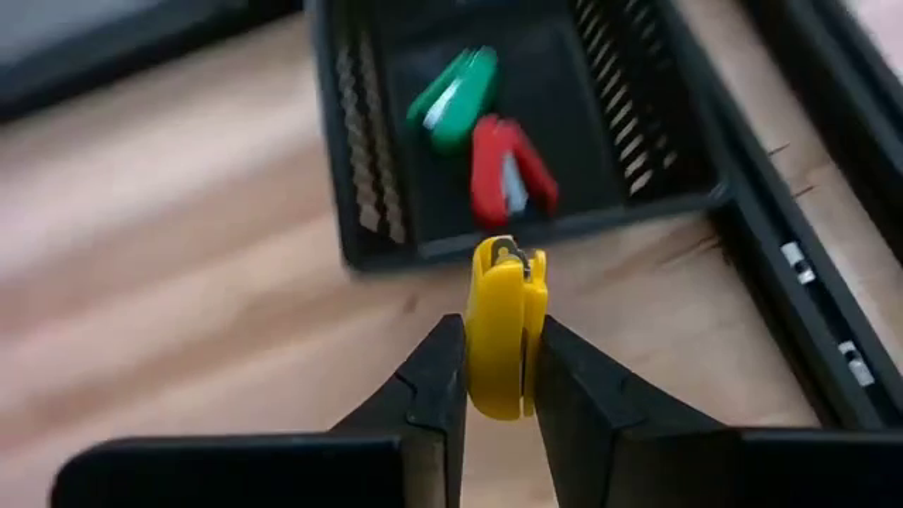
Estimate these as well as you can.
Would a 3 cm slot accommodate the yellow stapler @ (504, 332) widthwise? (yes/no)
Yes.
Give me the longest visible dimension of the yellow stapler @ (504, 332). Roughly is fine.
Roughly 4 cm.
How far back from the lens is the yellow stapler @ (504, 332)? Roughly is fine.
Roughly 9 cm.
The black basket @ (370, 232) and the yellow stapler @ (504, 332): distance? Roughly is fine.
Roughly 7 cm.
